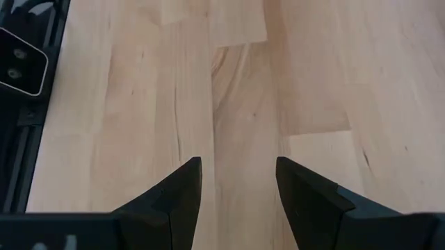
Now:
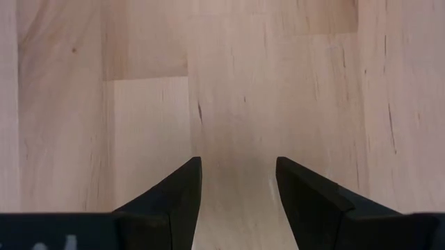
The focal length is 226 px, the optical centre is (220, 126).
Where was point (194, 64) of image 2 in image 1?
[354, 121]
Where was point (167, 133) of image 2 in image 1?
[340, 178]
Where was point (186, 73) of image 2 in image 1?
[349, 128]
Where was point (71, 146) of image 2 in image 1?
[257, 189]
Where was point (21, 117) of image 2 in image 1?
[217, 166]
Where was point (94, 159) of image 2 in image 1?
[279, 201]
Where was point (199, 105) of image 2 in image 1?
[364, 153]
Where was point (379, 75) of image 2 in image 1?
out of view
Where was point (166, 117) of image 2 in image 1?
[337, 164]
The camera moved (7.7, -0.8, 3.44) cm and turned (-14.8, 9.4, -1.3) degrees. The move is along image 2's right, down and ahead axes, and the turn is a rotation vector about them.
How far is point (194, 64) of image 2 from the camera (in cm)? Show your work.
In image 1: (354, 121)
Lens distortion: small
With the camera's turn undone = (354, 121) rotated by (14.8, -9.4, 1.3) degrees = (312, 66)
Shift in x = 312 − 194 = 118 px
Pixels from centre = 312 − 220 = 92 px
Depth = (focal length × move right − pixels from centre × move ahead) ÷ shift = (226 × 7.7 − 92 × 3.44) ÷ 118 = (1740.2 − 316.48) ÷ 118 = 1423.72 ÷ 118 = 12.1 cm
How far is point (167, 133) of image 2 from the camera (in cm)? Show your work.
In image 1: (340, 178)
Lens distortion: small
With the camera's turn undone = (340, 178) rotated by (14.8, -9.4, 1.3) degrees = (293, 119)
Shift in x = 293 − 167 = 126 px
Pixels from centre = 293 − 220 = 73 px
Depth = (focal length × move right − pixels from centre × move ahead) ÷ shift = (226 × 7.7 − 73 × 3.44) ÷ 126 = (1740.2 − 251.12) ÷ 126 = 1489.08 ÷ 126 = 11.8 cm
